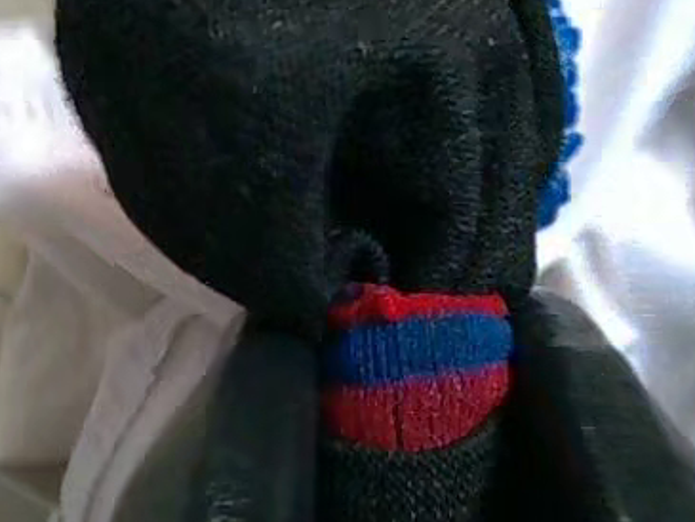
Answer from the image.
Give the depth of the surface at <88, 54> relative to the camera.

7.6 cm

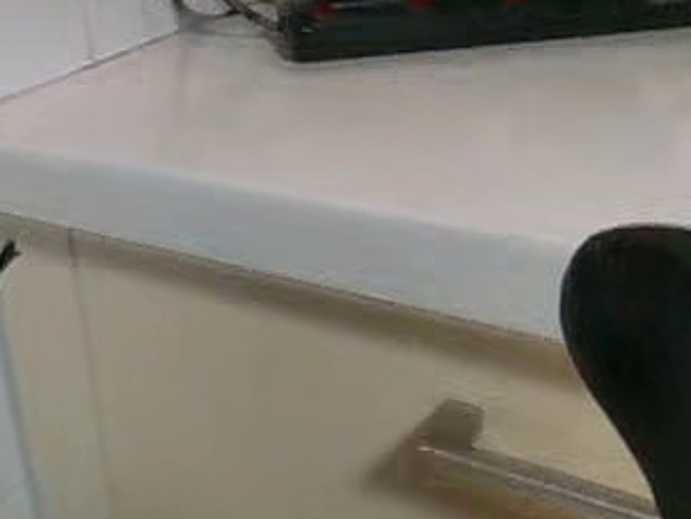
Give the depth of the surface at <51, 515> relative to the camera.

48.8 cm

